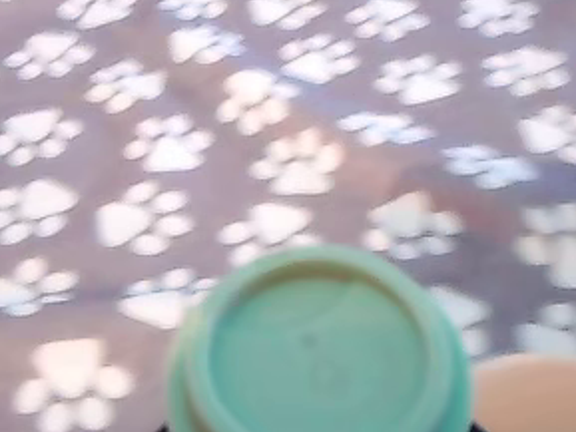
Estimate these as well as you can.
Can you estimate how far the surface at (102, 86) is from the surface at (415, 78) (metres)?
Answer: about 0.128 metres
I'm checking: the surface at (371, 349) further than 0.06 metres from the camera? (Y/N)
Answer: Y
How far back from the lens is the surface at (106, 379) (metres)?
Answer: about 0.274 metres
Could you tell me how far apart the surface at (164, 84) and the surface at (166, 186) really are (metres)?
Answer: about 0.059 metres
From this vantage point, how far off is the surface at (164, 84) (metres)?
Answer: about 0.370 metres
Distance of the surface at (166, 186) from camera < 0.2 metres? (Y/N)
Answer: N
